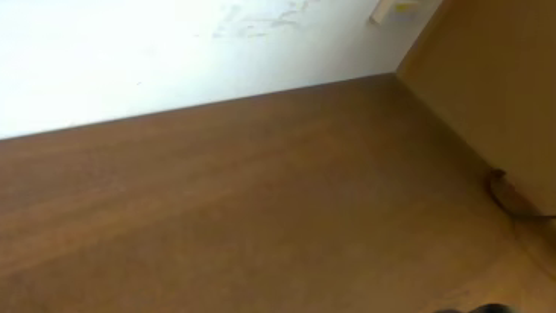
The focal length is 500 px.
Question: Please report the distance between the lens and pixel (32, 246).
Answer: 17.8 inches

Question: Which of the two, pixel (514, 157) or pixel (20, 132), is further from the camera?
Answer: Pixel (514, 157)

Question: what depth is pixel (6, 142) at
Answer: 20.5 inches

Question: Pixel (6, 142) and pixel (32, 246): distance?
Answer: 5.1 inches

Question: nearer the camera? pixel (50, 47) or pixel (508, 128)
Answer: Pixel (50, 47)

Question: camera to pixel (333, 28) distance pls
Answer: 30.7 inches

